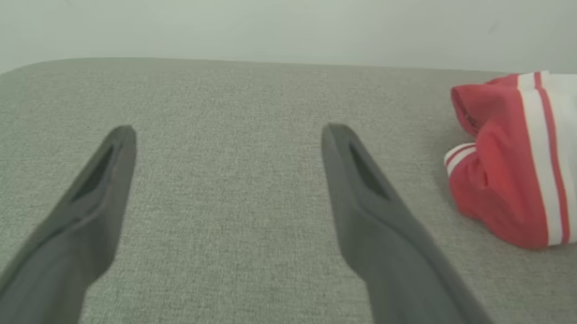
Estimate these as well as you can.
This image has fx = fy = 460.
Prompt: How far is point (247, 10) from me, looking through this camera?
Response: 0.614 m

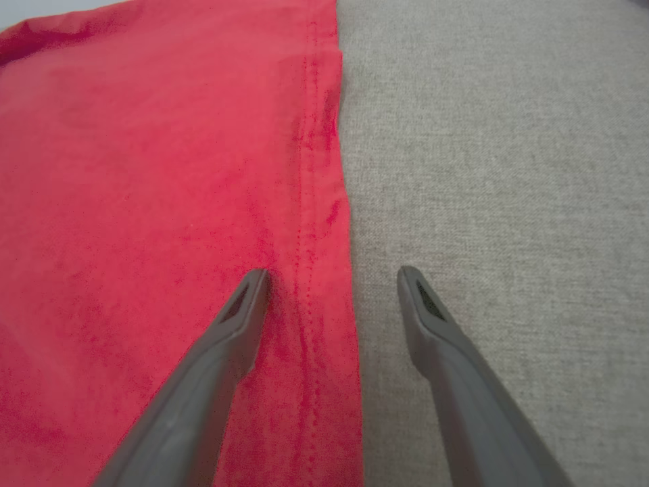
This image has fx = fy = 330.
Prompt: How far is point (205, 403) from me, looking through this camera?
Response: 0.067 m

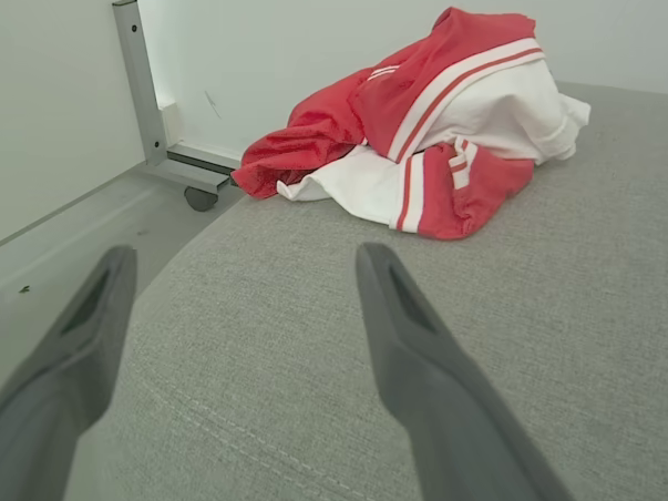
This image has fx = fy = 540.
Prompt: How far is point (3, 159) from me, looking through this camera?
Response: 0.753 m

